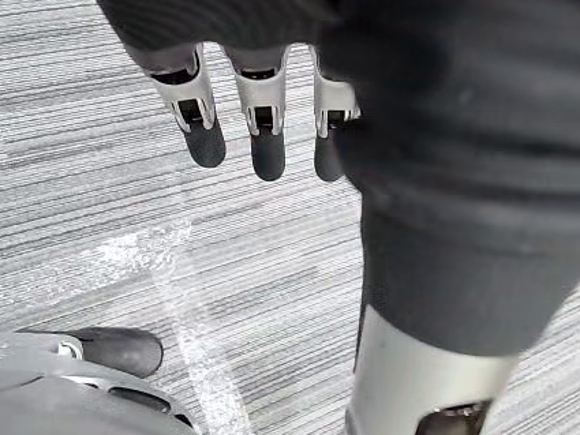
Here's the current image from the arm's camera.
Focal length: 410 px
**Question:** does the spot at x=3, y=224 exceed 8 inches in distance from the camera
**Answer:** Yep

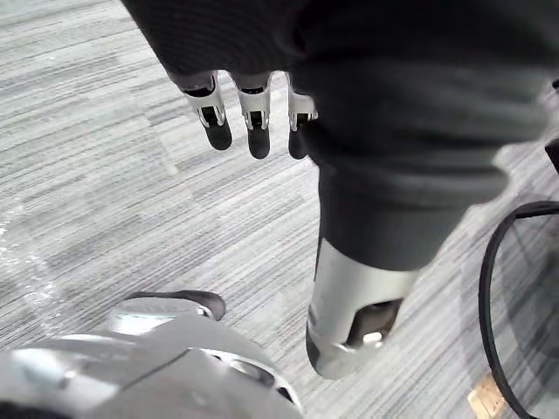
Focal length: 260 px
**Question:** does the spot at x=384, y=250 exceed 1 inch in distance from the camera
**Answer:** Yep

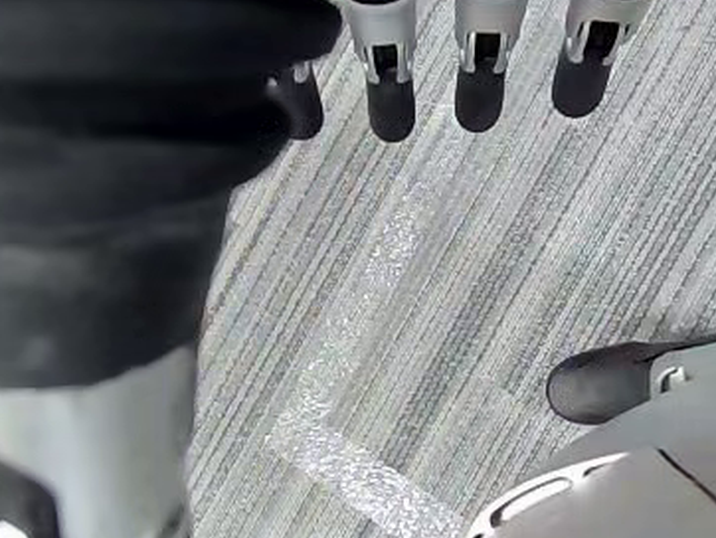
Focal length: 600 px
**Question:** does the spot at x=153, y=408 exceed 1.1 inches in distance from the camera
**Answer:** Yep

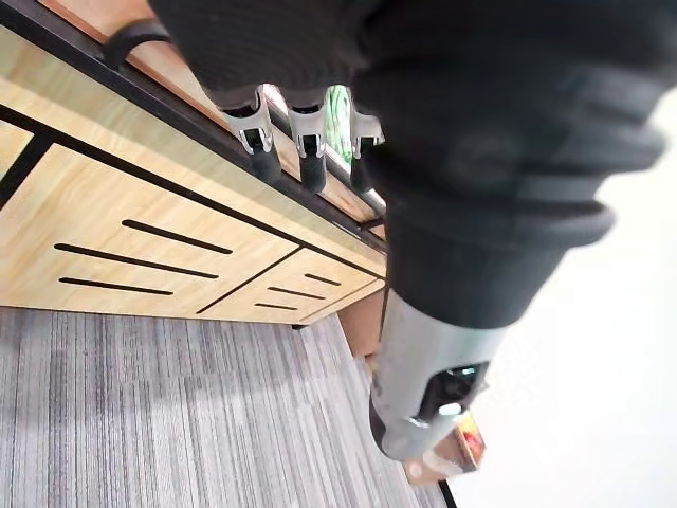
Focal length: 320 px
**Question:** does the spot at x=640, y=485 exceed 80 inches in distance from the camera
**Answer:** Nope

